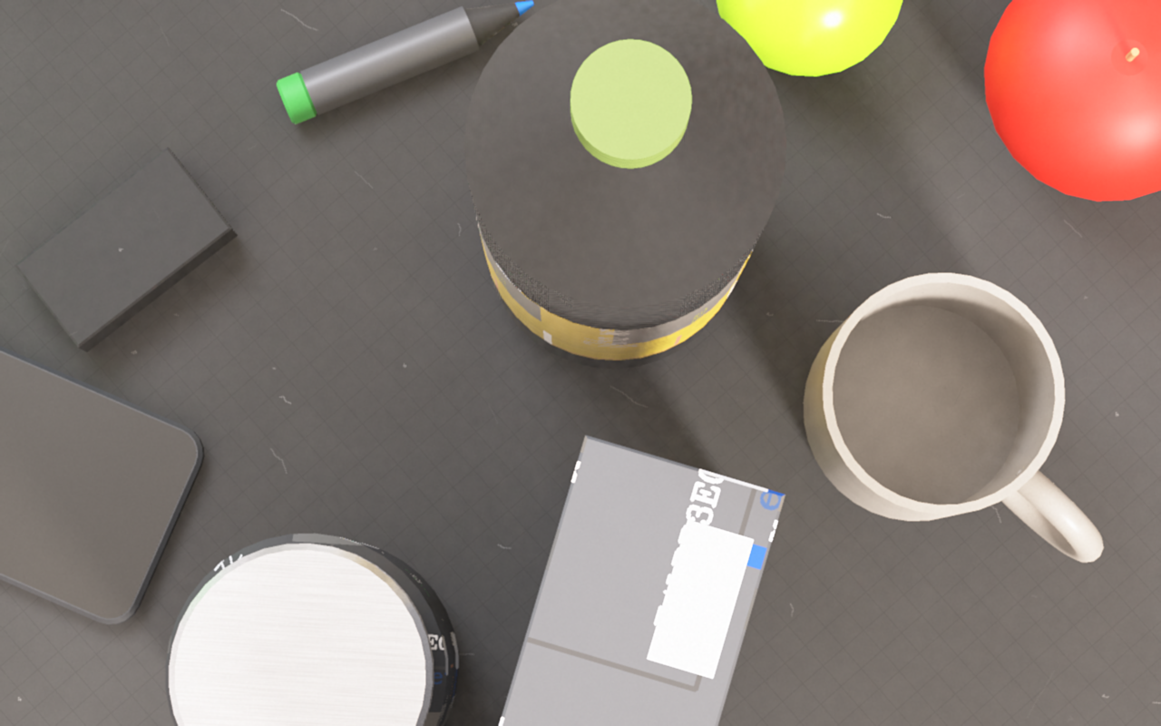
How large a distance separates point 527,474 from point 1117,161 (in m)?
0.23

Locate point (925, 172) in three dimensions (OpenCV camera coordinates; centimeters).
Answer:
(12.0, -6.6, 108.8)

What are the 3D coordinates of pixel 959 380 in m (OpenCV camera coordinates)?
(0.130, 0.006, 1.078)

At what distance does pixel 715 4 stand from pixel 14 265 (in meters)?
0.26

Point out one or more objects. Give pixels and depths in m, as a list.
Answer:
- mug [944, 408]: 1.077 m

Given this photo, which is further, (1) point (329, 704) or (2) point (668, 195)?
(1) point (329, 704)

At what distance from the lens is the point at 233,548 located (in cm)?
107.7

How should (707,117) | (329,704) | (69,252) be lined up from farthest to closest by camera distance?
1. (69,252)
2. (329,704)
3. (707,117)

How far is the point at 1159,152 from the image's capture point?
1023mm

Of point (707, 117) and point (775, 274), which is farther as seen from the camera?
point (775, 274)

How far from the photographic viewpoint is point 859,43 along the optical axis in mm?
1046

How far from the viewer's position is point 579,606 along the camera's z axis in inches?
34.07

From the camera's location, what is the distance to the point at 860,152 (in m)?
1.09

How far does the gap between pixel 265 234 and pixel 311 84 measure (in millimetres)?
55

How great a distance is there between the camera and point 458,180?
108.7 centimetres

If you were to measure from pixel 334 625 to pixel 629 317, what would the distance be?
5.40 inches

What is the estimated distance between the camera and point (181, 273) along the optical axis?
1074 mm

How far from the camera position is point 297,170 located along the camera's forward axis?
1087 mm
